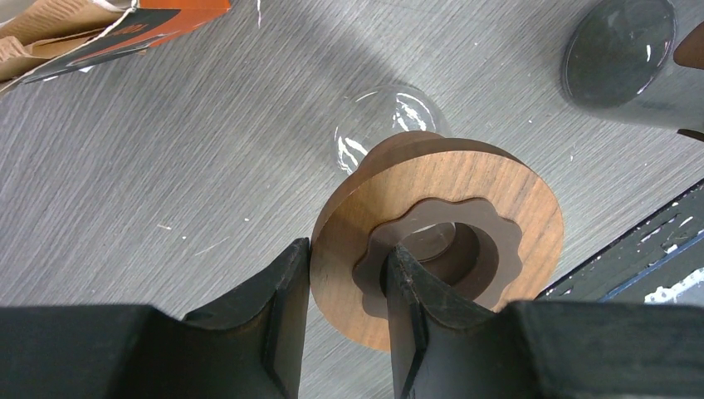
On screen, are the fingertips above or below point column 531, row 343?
above

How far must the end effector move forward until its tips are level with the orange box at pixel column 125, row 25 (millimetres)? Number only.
35

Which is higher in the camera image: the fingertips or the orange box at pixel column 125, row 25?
the orange box at pixel column 125, row 25

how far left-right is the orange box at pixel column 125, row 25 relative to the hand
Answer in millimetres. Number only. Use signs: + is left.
70

